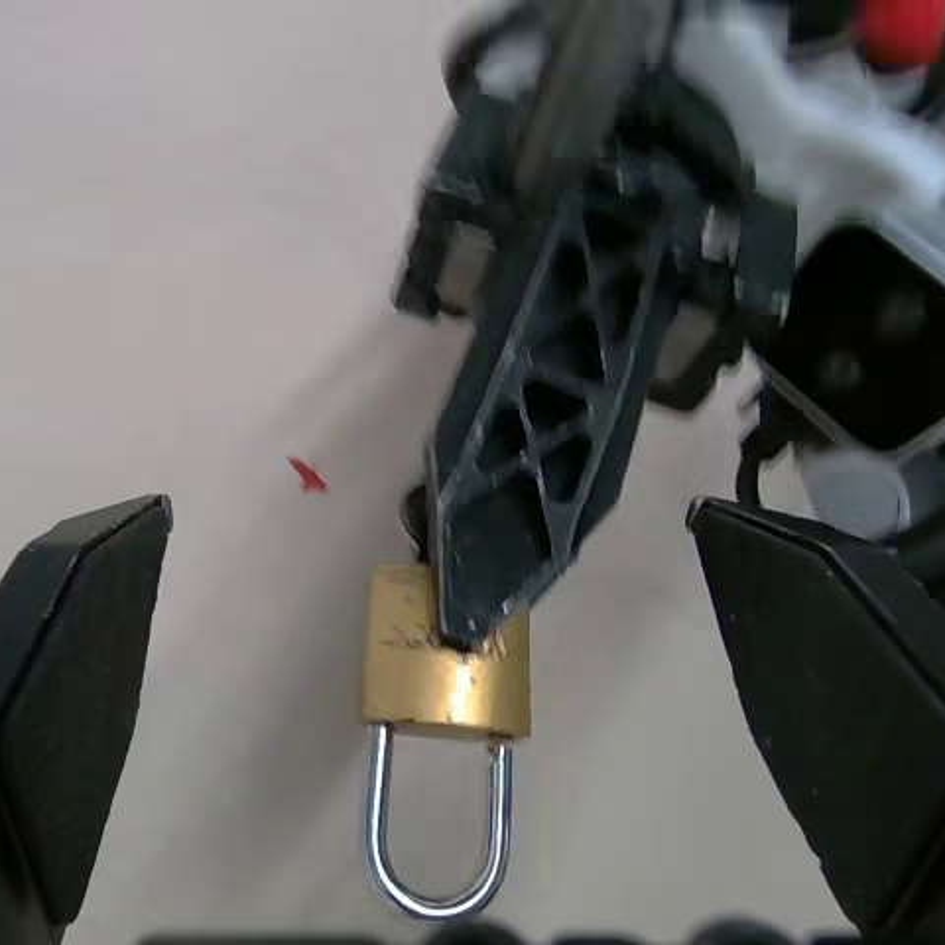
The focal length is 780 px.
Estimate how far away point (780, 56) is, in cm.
12.5
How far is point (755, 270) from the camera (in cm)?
12.3
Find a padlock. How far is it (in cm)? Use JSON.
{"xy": [434, 690], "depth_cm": 9.8}
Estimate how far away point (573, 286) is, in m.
0.114
